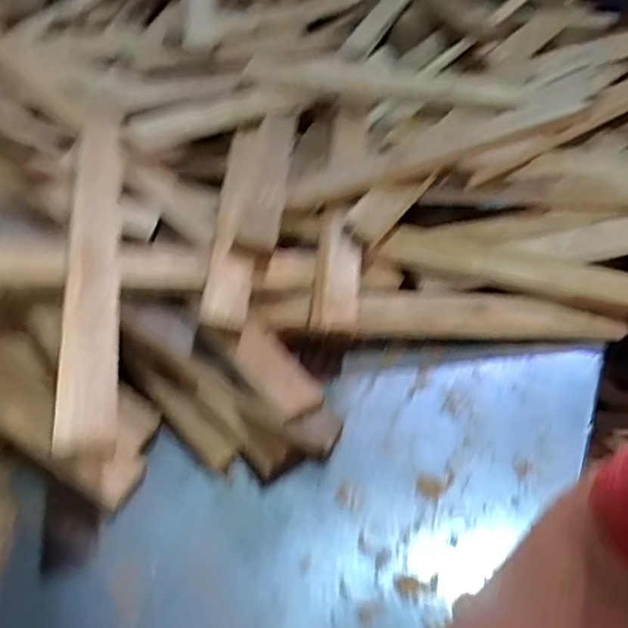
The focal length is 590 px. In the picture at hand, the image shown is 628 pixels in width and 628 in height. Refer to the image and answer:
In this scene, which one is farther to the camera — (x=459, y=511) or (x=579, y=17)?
(x=579, y=17)

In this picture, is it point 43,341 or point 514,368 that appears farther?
point 514,368

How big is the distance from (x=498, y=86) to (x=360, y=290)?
1.437ft

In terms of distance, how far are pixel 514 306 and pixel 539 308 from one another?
0.032m

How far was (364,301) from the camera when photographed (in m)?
0.746

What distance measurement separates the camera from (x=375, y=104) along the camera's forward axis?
0.996 metres

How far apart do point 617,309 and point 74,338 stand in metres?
0.634

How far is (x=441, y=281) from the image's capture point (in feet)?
2.595

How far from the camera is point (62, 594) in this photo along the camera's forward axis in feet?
1.832

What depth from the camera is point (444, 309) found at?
750 millimetres

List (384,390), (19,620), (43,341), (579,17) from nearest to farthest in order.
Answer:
(19,620)
(43,341)
(384,390)
(579,17)

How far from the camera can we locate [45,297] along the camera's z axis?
0.649 m

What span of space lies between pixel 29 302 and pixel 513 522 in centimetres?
56.5

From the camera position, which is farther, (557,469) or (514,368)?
(514,368)

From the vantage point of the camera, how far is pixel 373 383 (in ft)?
2.303

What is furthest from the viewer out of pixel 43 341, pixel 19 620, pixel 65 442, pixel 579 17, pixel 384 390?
pixel 579 17

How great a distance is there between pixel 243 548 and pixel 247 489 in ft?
0.190

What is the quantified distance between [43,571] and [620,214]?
34.09 inches

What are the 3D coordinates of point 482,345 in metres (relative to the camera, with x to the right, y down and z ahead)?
(0.213, 0.040, 0.749)

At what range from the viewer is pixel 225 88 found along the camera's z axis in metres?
1.043

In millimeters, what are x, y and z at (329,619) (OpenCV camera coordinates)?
(14, 282, 547)

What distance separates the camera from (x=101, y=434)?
49.4 centimetres

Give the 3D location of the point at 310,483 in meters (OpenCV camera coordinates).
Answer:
(-0.004, 0.176, 0.613)
